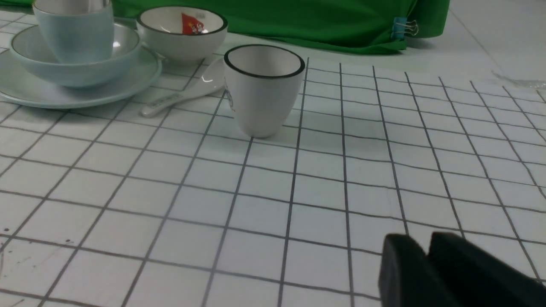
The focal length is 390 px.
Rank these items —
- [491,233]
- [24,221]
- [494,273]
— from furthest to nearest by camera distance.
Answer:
[491,233] → [24,221] → [494,273]

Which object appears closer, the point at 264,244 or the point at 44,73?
the point at 264,244

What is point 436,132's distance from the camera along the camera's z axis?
452mm

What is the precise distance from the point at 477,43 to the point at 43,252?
2.451ft

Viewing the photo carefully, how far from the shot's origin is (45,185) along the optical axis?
12.49 inches

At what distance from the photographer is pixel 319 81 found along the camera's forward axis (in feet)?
1.721

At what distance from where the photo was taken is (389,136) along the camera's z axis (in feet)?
1.426

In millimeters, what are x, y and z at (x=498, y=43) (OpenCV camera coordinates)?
(409, -221, 732)

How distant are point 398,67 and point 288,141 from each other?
0.278m

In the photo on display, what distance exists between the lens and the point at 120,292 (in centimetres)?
25.2

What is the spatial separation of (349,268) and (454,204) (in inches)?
5.26

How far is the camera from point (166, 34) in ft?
1.505

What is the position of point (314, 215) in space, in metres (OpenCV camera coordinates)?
(0.028, 0.046, 0.324)

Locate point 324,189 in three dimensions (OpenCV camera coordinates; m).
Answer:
(0.040, 0.026, 0.352)

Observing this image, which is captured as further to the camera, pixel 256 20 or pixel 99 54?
pixel 256 20

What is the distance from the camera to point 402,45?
62.5 centimetres

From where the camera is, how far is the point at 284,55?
1.292ft

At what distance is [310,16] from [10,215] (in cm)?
48.5

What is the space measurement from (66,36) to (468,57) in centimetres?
59.5

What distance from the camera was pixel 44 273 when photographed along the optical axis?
255 millimetres

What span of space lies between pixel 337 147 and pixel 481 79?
323 millimetres

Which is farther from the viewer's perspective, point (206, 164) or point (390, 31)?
point (390, 31)

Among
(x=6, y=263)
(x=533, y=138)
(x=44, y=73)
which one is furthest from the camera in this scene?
(x=533, y=138)
